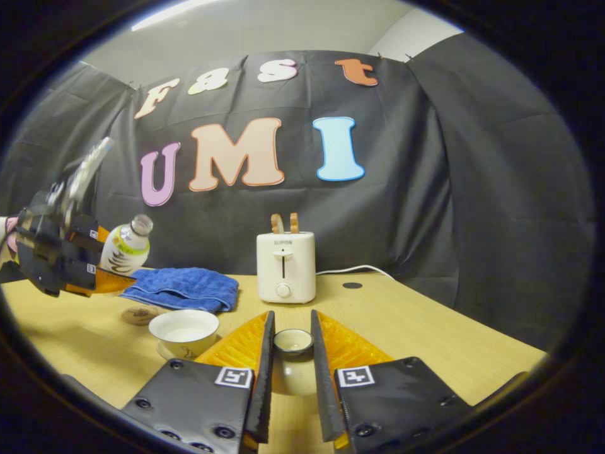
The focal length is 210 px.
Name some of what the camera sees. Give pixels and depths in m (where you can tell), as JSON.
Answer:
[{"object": "lid", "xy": [292, 362], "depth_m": 0.105}, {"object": "teacup", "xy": [184, 331]}, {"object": "table", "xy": [395, 315], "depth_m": 0.339}, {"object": "coaster", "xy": [137, 314], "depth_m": 0.257}, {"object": "toaster", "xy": [286, 266], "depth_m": 0.446}, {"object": "blue towel", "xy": [184, 287], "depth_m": 0.399}]

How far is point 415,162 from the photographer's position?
0.753m

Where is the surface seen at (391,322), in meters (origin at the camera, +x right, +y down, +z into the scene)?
(0.167, 0.199, 0.310)

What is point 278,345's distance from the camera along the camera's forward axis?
0.109 m

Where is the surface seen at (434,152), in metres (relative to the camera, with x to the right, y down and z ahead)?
(0.612, -0.392, 0.725)

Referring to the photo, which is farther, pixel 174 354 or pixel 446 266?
pixel 446 266

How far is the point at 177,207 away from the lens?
78.4 cm

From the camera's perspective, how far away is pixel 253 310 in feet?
1.325

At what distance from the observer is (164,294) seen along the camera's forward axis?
1.194ft

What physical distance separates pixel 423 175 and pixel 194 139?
1053 mm

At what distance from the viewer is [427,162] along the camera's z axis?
28.94 inches

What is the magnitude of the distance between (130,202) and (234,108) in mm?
775

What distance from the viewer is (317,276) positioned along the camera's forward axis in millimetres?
750

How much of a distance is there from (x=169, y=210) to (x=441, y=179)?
126.8 cm

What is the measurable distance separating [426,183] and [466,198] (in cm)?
21.4

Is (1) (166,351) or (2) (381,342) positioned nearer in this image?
(1) (166,351)

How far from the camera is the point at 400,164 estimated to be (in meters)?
0.733

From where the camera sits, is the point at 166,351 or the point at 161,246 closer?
the point at 166,351
